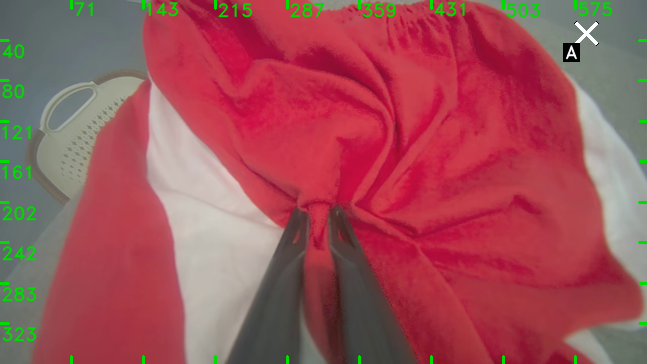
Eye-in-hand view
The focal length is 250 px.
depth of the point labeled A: 5 in
